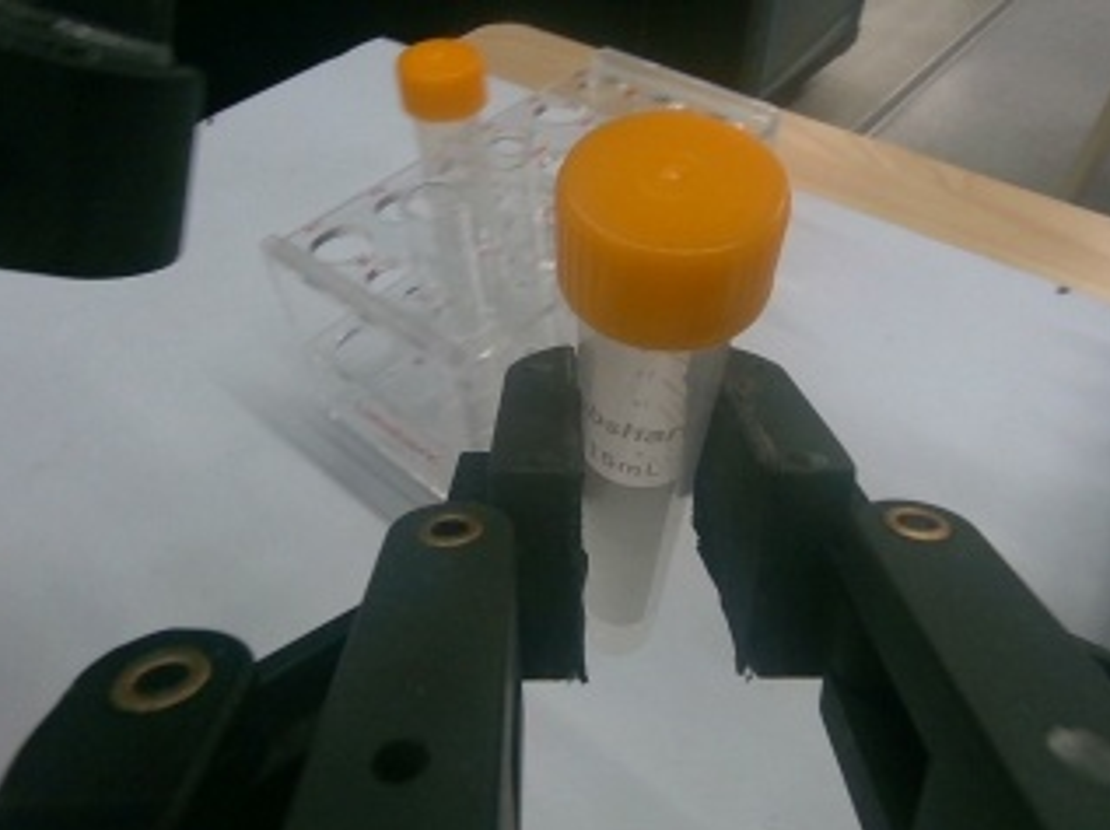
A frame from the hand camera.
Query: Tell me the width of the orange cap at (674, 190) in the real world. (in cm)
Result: 1.8
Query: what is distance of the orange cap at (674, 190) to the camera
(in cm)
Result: 5.9
